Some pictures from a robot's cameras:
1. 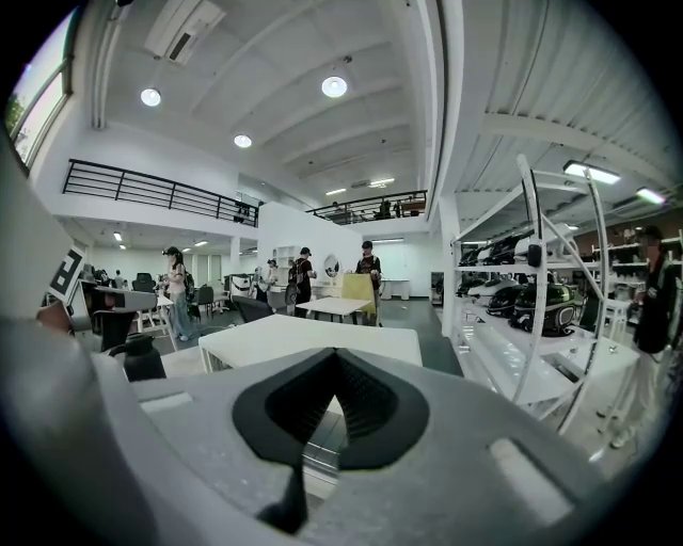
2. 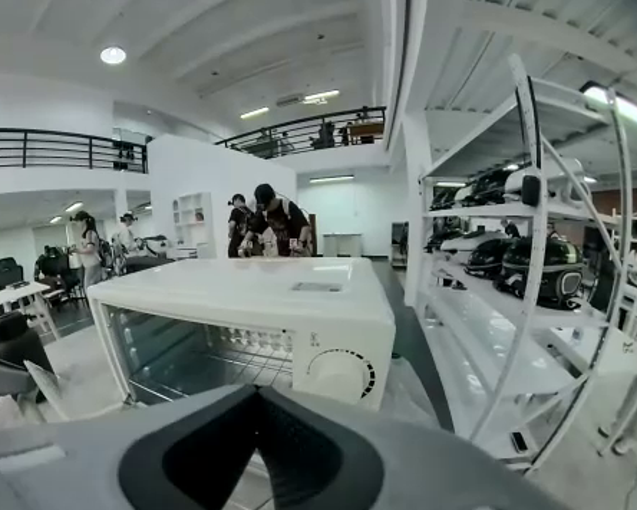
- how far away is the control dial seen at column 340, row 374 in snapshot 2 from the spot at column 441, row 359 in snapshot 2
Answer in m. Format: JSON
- {"estimate_m": 1.97}
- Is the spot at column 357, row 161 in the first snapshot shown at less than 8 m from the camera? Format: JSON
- {"estimate": true}
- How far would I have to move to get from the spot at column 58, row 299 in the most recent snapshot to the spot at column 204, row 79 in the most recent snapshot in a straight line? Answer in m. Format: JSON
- {"estimate_m": 6.52}
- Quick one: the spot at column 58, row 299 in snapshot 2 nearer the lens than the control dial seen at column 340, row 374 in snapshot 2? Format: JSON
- {"estimate": false}
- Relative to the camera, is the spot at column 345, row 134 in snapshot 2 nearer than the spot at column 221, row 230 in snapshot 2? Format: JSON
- {"estimate": false}
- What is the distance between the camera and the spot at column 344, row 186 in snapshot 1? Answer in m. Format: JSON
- {"estimate_m": 6.38}
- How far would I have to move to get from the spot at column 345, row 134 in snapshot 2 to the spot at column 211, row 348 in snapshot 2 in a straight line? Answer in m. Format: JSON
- {"estimate_m": 5.55}
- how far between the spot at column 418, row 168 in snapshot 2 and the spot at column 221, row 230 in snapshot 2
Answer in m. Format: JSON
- {"estimate_m": 3.51}
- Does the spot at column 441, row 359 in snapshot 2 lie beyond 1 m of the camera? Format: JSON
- {"estimate": true}
